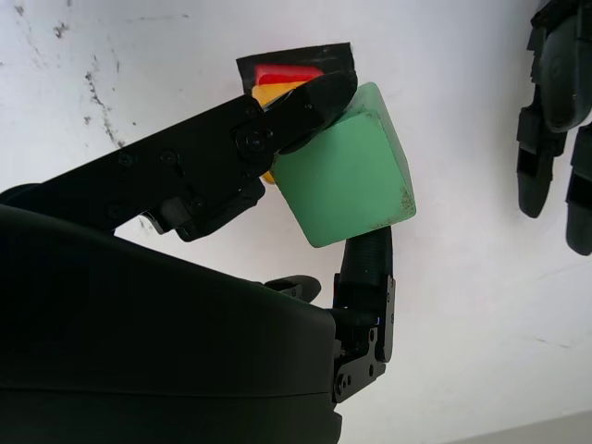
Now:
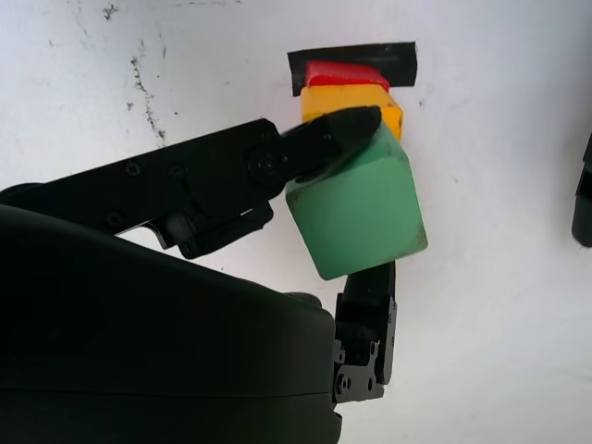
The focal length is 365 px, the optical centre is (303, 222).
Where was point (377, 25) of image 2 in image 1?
[314, 29]
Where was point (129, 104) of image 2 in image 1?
[87, 118]
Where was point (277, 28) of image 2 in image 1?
[224, 37]
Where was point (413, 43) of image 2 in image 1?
[348, 44]
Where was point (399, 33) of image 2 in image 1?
[334, 35]
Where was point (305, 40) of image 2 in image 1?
[251, 46]
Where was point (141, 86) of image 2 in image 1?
[97, 100]
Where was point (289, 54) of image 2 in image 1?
[237, 60]
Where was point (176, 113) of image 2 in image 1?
[134, 123]
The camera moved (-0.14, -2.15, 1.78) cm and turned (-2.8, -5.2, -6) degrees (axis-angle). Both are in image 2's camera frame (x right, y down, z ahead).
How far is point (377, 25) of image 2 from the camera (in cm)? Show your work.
Same point in image 1: (314, 29)
Lens distortion: small
Without the rotation = (314, 29) rotated by (2.8, 5.2, 6) degrees = (370, 8)
Parallax in y = 8 - 25 = -17 px
Pixels from centre = 8 - 222 = -214 px
Depth = (focal length * move down - pixels from centre * move ahead) / parallax = (365 * (-2.15) - (-214) * 1.78) / (-17) = (-784.75 - (-380.92)) / (-17) = -403.83 / (-17) = 23.8 cm
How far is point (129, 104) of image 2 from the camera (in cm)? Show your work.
Same point in image 1: (87, 118)
Lens distortion: small
Without the rotation = (87, 118) rotated by (2.8, 5.2, 6) degrees = (139, 84)
Parallax in y = 84 - 104 = -20 px
Pixels from centre = 84 - 222 = -138 px
Depth = (focal length * move down - pixels from centre * move ahead) / parallax = (365 * (-2.15) - (-138) * 1.78) / (-20) = (-784.75 - (-245.64)) / (-20) = -539.11 / (-20) = 27.0 cm
